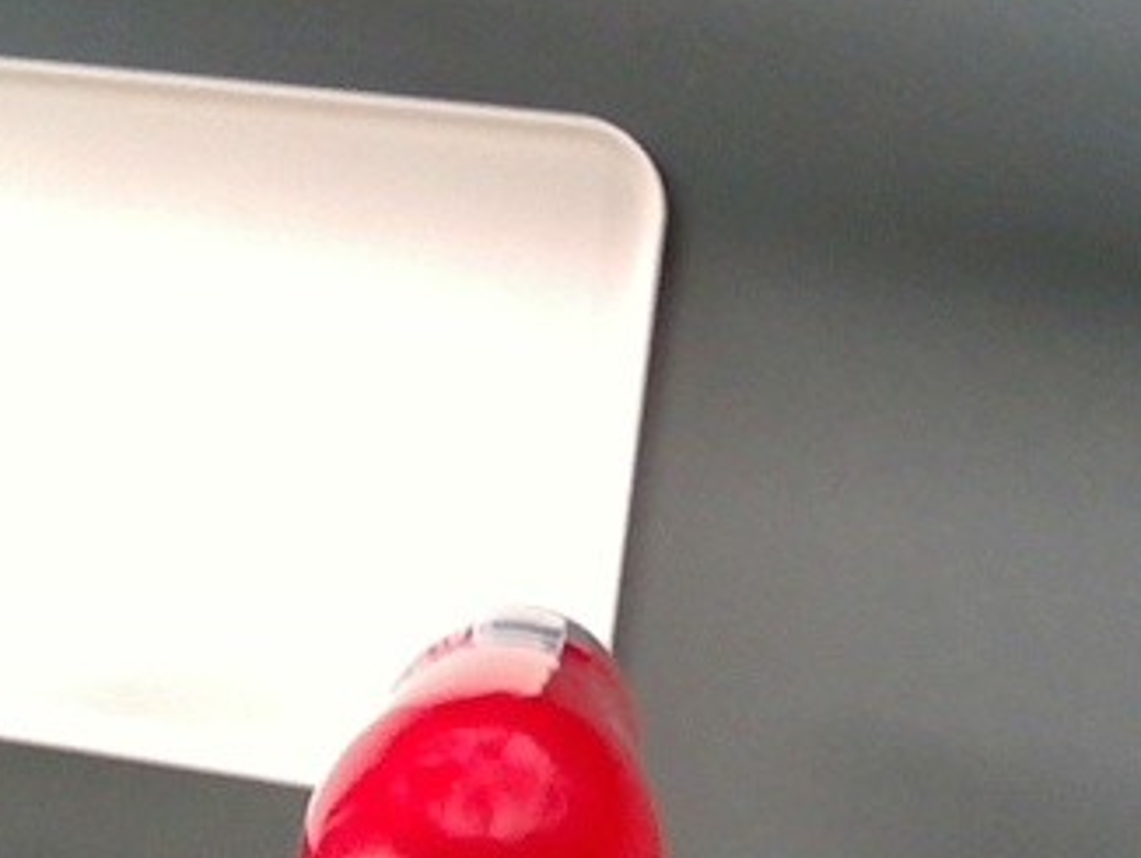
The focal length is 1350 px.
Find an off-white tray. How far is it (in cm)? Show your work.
Pixel: (138, 400)
Edges: (136, 759), (204, 83)
Span in the image = sqrt((204 - 136)^2 + (759 - 83)^2) = 679 px
True span: about 26.3 cm
Depth = focal length * true span / span in the image = 1350 * 26.3 / 679 = 52.3 cm
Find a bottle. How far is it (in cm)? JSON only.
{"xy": [488, 817], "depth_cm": 15.4}
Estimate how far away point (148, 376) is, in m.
0.522
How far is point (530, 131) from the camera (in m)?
0.505
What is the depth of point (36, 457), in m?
0.528
